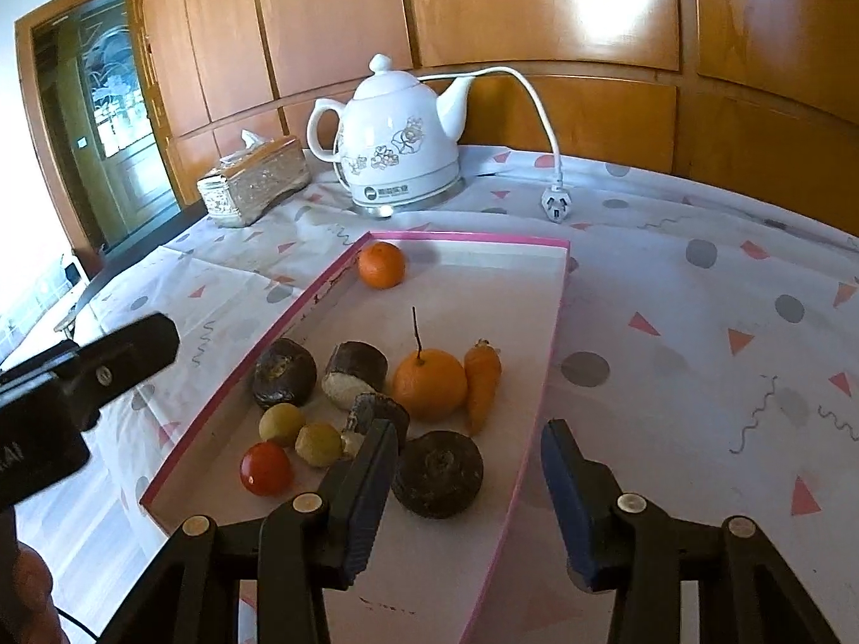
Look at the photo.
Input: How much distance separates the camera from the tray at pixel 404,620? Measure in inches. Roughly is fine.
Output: 5 in
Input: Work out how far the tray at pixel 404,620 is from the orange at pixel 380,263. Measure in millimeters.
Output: 250 mm
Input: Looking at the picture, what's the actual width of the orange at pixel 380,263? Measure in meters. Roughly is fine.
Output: 0.04 m
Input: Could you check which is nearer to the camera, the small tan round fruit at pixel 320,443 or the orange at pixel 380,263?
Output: The small tan round fruit
